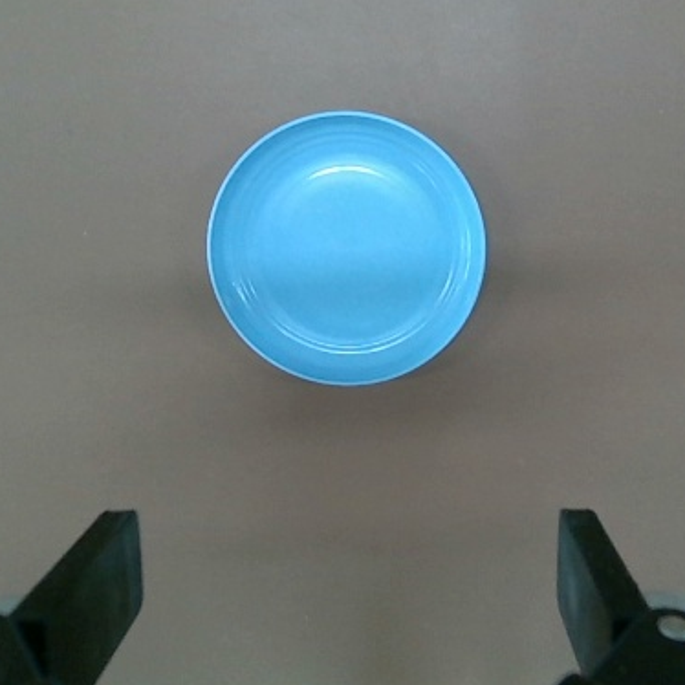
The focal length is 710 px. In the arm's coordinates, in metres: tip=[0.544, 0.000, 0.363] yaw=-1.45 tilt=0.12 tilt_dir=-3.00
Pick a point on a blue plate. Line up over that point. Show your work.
Blue plate: at (348, 251)
Going straight down, the gripper lands at: (380, 239)
Gap right in the picture ≈ -0.023 m
Gap up in the picture ≈ -0.009 m
Picture right, in the arm's axes = (cos(yaw), sin(yaw)) = (cos(-1.45), sin(-1.45)) = (0.121, -0.993)
Picture up, in the arm's axes = (-sin(yaw), cos(yaw)) = (0.993, 0.121)
Move = gap right · picture right + gap up · picture up = -0.023 · (0.121, -0.993) + (-0.009) · (0.993, 0.121) = (-0.012, 0.022) m
Target = tip + move = (0.544, 0.000) + (-0.012, 0.022) = (0.532, 0.022) m
Distance to move = √((-0.012)² + 0.022²) = 0.025 m
Lined up before moving (within 0.02 m)? 0.025 ≥ 0.02, so no
